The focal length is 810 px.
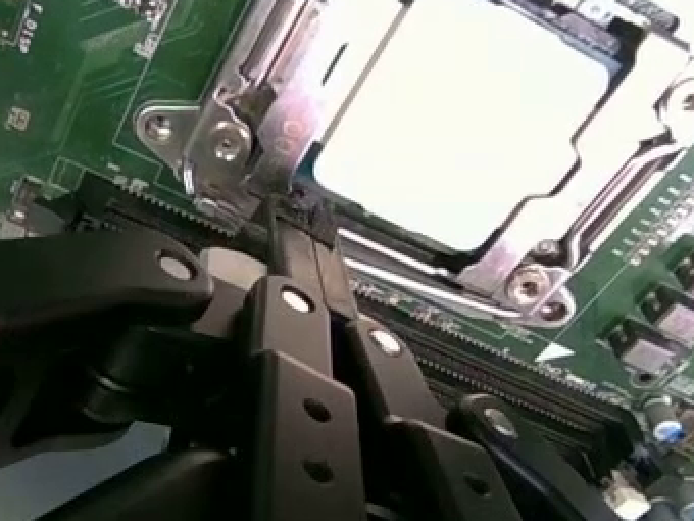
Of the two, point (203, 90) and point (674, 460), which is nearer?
point (203, 90)

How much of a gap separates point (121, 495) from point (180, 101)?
9.5 cm

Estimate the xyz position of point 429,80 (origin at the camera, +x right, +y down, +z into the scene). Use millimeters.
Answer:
(14, -31, 145)

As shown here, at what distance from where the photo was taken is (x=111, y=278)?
0.327 feet

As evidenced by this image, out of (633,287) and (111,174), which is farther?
(633,287)

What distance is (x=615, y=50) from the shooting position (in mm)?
150

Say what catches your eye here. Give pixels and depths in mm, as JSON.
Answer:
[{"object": "thin silver locking lever", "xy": [278, 21], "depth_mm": 140}, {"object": "pale silver-grey square cpu", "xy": [486, 111], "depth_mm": 149}, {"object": "green motherboard", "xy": [13, 5], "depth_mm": 140}]

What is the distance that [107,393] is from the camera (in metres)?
0.104

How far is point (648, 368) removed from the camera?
7.42 inches

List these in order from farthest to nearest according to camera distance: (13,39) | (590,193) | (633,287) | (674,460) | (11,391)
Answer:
(674,460) → (633,287) → (590,193) → (13,39) → (11,391)

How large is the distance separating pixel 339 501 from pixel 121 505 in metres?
0.021

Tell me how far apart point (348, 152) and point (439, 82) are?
0.81 inches

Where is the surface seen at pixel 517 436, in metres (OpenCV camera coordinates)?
(0.024, 0.026, 0.121)

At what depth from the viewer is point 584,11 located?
0.481 ft

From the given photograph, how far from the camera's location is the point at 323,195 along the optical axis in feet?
0.527

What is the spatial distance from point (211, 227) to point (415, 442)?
0.083 metres

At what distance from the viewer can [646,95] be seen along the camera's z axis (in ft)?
0.500

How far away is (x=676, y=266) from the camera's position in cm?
18.2
